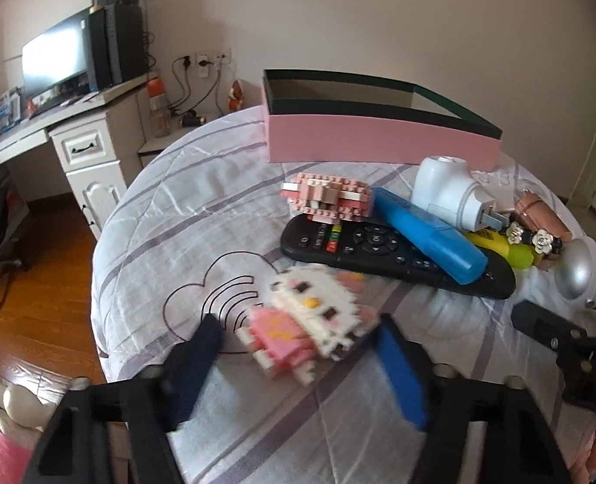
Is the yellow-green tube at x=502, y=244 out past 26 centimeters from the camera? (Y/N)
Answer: N.
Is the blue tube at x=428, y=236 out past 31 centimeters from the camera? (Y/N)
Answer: N.
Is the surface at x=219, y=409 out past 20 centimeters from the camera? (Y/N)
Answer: N.
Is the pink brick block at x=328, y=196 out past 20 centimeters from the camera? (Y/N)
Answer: N.
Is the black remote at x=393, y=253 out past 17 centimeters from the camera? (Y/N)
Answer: N.
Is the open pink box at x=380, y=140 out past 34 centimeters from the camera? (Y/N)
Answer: N.
